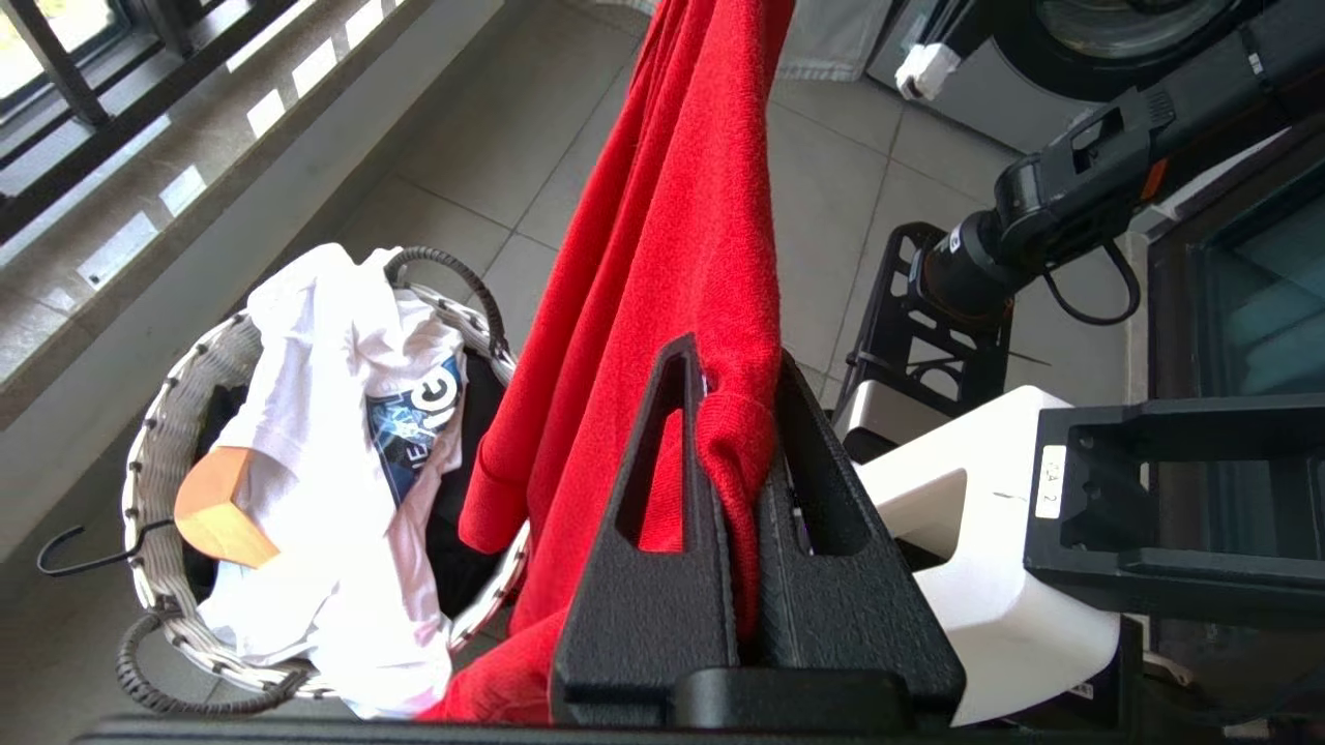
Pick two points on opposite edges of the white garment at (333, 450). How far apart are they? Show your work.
True size ≈ 40.0 cm
Edges: (323, 676), (342, 248)
Size in pixels = √((342 - 323)² + (676 - 248)²) = 428 px
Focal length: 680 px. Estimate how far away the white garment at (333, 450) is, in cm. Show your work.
Depth = focal length · true size / size in pixels = 680 · 40.0 / 428 = 63.6 cm
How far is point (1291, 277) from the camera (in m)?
1.43
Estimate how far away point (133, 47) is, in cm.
76.2
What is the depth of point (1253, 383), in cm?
134.5
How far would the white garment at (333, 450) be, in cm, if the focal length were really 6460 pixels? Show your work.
Depth = focal length · true size / size in pixels = 6460 · 40.0 / 428 = 603.7 cm
